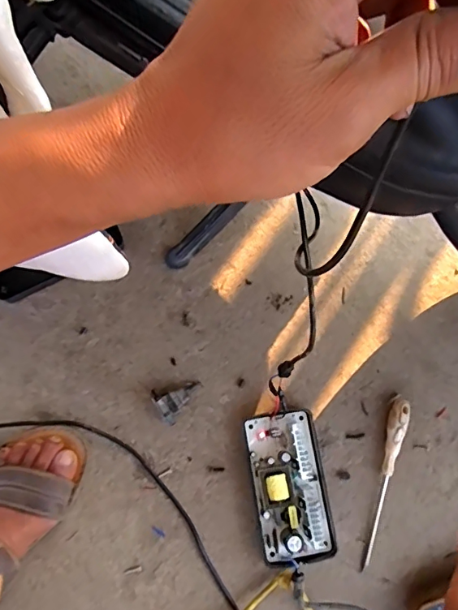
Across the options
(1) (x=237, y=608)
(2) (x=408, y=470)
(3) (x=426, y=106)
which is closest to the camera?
(3) (x=426, y=106)

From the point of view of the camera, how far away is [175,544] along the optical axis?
0.56 m

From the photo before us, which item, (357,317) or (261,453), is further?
(357,317)

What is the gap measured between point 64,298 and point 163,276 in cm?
13.2

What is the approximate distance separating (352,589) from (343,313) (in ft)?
1.11

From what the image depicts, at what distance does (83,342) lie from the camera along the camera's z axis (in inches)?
23.84

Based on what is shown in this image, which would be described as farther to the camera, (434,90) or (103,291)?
(103,291)

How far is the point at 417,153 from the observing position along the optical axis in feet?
1.21

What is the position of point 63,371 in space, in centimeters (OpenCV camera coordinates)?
(-20.9, 8.4, 59.3)

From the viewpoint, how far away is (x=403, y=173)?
37.9cm

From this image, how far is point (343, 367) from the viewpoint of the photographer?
2.033ft

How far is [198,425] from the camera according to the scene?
590mm

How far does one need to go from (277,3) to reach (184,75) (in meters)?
0.03

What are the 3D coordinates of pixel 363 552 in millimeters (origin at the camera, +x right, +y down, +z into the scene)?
(162, 297, 565)

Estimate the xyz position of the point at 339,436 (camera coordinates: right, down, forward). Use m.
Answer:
(0.141, 0.169, 0.600)

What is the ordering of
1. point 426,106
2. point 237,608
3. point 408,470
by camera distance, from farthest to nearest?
point 408,470 → point 237,608 → point 426,106

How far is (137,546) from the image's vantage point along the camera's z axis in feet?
1.81

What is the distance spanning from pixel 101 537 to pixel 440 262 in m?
0.57

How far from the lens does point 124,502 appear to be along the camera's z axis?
564 mm

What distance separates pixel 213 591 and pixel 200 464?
14.3cm

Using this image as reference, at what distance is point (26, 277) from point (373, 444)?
48.5cm

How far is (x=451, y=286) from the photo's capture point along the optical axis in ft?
2.13
